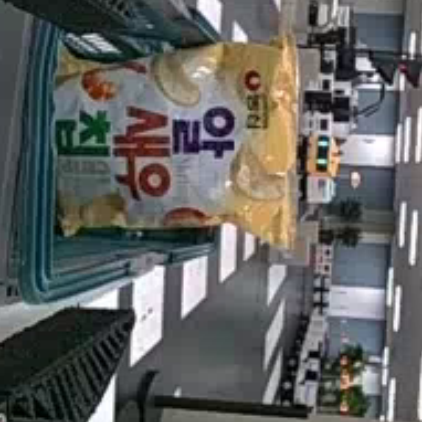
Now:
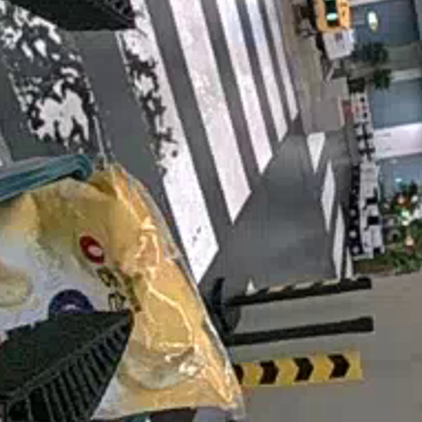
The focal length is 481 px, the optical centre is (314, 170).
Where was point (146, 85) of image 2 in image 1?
hidden
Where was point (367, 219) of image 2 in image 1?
[306, 373]
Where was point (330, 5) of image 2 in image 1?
[322, 151]
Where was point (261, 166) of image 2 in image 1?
[222, 276]
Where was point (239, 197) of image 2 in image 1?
[194, 297]
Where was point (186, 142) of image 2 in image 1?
hidden
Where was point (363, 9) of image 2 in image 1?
[349, 168]
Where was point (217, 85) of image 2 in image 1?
hidden
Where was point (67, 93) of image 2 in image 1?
hidden
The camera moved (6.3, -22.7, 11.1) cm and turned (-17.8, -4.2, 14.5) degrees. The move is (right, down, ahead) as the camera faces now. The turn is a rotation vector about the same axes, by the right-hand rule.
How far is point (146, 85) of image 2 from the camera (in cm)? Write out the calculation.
Same point in image 1: hidden, so can't triangulate
Depth ≈ 235.1 cm
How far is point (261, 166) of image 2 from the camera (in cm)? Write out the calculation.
Same point in image 1: (222, 276)
Lens distortion: small
Without the rotation = (222, 276) rotated by (17.8, 4.2, -14.5) degrees = (270, 141)
Disparity in y = 141 − 166 = -25 px
Pixels from centre = 141 − 170 = -29 px
Depth = (focal length × move down − pixels from centre × move ahead) / disparity = (481 × (-22.7) − (-29) × 11.1) / (-25) = (-10918.7 − (-321.9)) / (-25) = -10596.8 / (-25) = 423.9 cm
